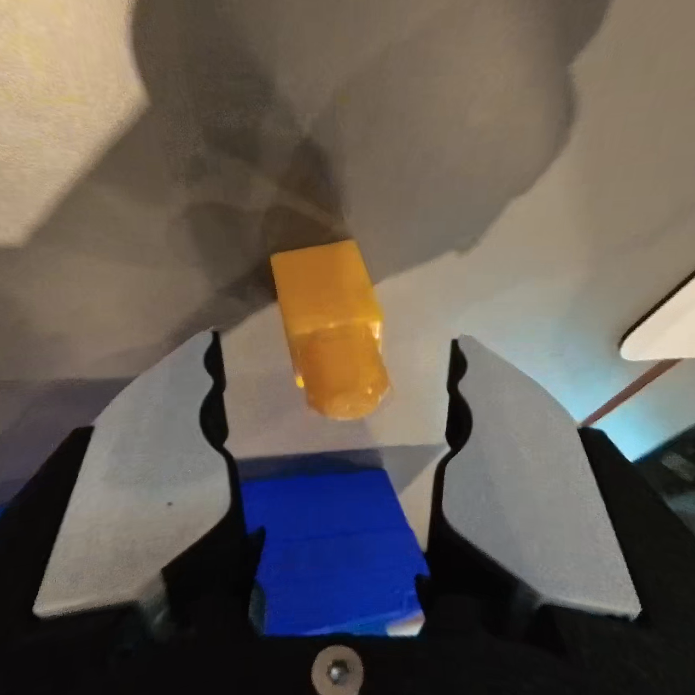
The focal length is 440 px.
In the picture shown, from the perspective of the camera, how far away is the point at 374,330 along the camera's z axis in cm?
14.2

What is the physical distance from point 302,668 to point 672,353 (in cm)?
33.1

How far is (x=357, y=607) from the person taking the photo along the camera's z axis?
0.872 feet

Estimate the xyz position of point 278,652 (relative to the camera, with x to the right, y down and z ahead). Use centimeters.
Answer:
(-0.8, 3.5, 4.8)

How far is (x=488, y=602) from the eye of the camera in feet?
0.214

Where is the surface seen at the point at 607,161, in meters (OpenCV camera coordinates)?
(0.091, -0.065, 0.161)

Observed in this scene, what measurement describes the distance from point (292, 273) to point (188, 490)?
0.302ft

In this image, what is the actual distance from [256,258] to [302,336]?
0.129 ft

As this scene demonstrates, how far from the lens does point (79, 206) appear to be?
0.128 meters

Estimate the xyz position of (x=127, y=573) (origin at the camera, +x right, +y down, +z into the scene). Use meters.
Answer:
(-0.031, 0.032, 0.060)

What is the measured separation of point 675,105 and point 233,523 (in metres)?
0.182

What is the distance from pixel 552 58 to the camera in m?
0.128

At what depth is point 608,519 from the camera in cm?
7.0

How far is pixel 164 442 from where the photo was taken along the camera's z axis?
8.3 centimetres

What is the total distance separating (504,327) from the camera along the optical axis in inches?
9.09

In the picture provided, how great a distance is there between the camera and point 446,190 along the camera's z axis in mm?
154
